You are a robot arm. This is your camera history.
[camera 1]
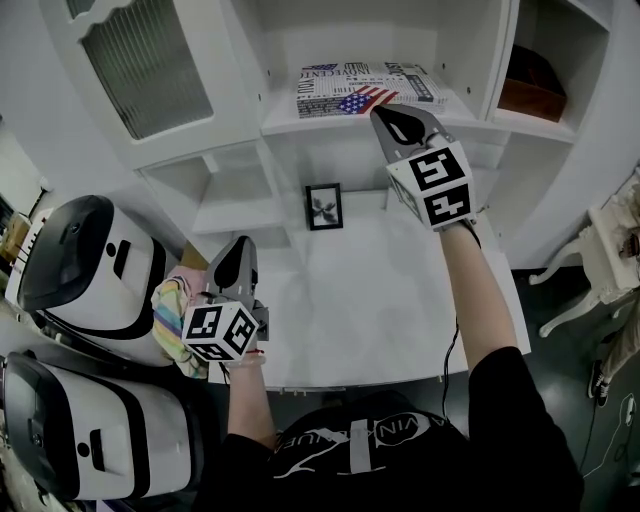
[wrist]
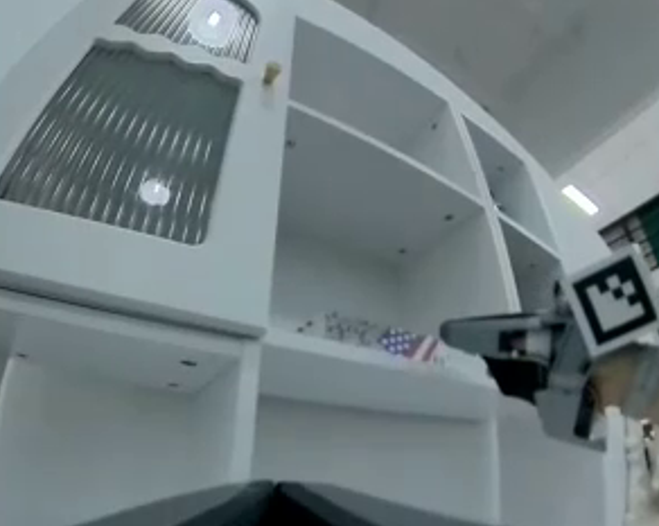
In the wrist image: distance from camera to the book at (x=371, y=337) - 0.345 meters
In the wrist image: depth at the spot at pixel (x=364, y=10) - 3.185 meters
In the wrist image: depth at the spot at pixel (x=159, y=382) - 0.356 meters
